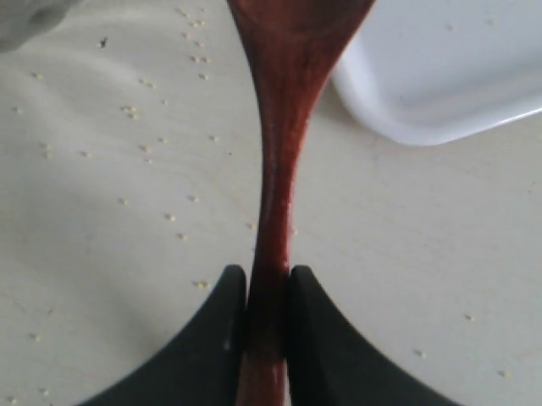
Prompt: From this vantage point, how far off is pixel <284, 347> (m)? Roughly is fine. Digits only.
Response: 0.10

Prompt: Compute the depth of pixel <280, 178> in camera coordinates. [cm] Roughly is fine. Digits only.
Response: 10

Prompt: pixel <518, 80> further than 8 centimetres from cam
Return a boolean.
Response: true

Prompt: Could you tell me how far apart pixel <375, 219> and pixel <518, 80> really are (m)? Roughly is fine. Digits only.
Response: 0.08

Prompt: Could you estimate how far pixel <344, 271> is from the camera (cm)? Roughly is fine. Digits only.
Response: 16

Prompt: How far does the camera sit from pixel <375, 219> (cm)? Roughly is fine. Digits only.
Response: 16

